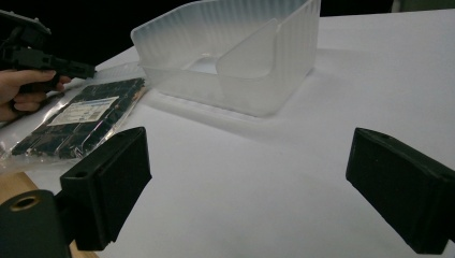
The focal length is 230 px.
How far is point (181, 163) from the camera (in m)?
0.230
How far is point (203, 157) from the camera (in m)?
0.230
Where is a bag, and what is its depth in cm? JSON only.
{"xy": [81, 115], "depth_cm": 33.2}
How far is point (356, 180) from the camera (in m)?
0.092
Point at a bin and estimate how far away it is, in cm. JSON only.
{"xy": [236, 59], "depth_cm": 26.6}
